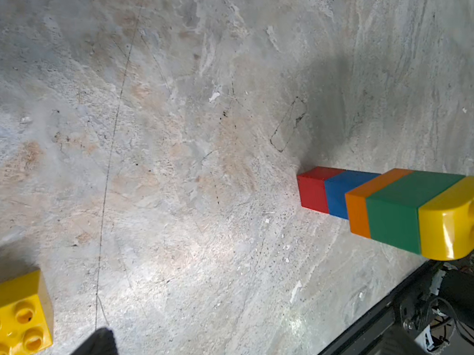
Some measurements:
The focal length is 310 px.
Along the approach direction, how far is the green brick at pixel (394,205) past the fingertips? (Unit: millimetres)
112 mm or so.

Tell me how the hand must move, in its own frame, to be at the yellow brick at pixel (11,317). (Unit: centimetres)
It's 13.0 cm left, 6.0 cm down and 5.5 cm forward in the gripper's frame.

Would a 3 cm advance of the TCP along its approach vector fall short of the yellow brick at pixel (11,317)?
Yes

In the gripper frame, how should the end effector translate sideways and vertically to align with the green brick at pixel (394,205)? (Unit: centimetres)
In the gripper's frame, pointing the fingers straight at the green brick at pixel (394,205) calls for a shift of 9.8 cm right and 3.1 cm down.

